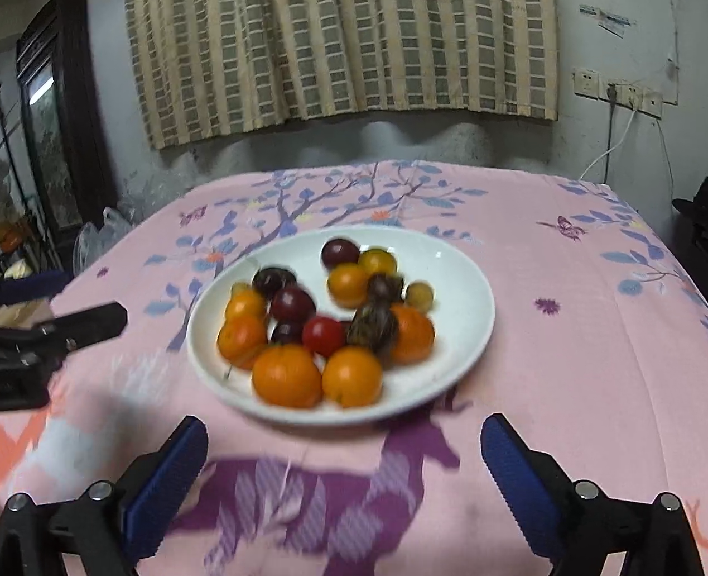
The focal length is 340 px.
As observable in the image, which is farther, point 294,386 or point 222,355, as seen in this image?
point 222,355

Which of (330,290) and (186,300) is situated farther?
(186,300)

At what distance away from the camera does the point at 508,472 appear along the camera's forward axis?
0.277 feet

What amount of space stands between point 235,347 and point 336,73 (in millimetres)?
876

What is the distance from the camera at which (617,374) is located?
0.20 metres

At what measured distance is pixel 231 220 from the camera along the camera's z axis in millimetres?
517

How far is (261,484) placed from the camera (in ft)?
0.59

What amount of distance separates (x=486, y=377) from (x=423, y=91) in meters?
0.88

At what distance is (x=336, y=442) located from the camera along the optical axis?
202 mm

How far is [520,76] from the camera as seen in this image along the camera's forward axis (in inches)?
28.21

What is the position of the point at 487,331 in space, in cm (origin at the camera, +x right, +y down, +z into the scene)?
(9.3, 2.9, 22.7)

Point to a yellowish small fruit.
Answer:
[420, 295]

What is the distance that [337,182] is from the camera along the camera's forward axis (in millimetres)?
595

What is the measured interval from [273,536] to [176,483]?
113 mm

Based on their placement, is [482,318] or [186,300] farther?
[186,300]

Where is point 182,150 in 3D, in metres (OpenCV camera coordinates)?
(-0.691, -0.578, 1.202)

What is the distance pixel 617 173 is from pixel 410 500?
1.16 m

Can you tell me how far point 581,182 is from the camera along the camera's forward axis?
20.71 inches

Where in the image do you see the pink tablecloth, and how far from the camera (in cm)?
[595, 344], 23.3 cm

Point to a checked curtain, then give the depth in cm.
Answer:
(343, 25), 78.2 cm
